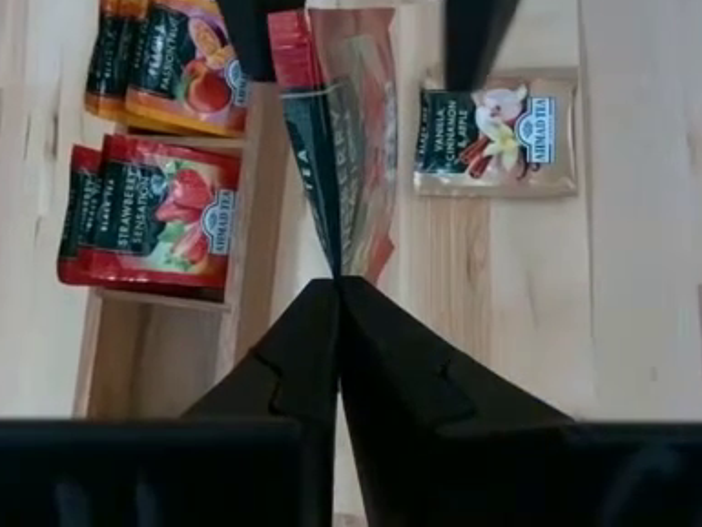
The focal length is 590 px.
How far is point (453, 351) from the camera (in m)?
0.07
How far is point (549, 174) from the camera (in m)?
0.28
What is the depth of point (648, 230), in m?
0.27
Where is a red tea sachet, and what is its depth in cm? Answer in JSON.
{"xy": [166, 183], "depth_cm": 28.0}
